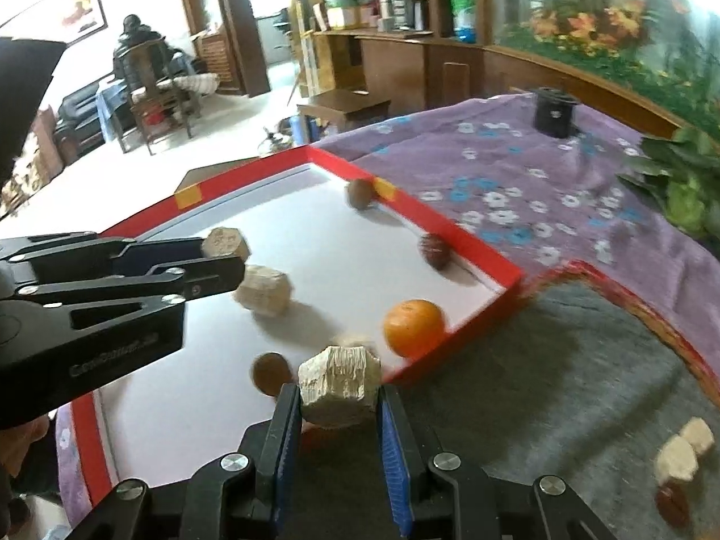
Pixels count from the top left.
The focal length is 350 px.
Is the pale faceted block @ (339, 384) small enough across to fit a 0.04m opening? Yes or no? yes
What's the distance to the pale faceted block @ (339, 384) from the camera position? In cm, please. 11.3cm
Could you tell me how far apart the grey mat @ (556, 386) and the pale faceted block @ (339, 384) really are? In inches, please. 5.3in
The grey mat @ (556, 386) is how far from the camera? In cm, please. 16.5cm
